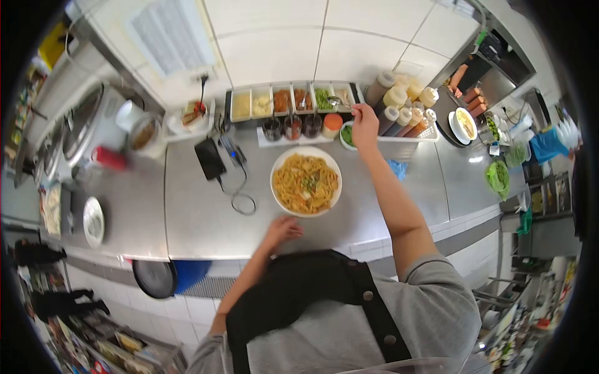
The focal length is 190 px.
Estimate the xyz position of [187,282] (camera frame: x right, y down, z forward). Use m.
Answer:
(-0.700, 0.581, 0.997)

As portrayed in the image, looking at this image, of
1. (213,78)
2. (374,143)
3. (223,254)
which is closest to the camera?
(374,143)

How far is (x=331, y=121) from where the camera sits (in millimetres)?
615

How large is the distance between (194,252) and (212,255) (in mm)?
70

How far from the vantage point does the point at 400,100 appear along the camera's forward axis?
1.685 ft

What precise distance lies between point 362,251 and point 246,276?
1.25m

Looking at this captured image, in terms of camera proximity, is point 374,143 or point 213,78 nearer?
point 374,143

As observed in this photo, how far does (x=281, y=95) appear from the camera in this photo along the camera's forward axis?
0.63 meters

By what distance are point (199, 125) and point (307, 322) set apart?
67.3cm

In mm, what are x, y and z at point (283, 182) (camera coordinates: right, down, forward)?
(-39, -31, 609)

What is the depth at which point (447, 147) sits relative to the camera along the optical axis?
77.2 cm

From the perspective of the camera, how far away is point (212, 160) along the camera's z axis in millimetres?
660

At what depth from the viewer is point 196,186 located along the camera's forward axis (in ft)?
2.05

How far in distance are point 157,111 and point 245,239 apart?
64.7 centimetres

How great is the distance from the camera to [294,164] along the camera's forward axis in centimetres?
64.1

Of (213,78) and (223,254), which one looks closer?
(213,78)

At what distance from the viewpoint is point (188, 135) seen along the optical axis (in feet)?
2.01

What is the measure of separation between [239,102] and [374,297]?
0.70 m

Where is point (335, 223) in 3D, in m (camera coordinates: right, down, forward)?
(0.173, 0.135, 0.819)

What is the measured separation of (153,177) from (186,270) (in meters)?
0.59

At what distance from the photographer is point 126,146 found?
56.3 centimetres

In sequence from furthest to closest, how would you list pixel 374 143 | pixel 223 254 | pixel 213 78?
1. pixel 223 254
2. pixel 213 78
3. pixel 374 143
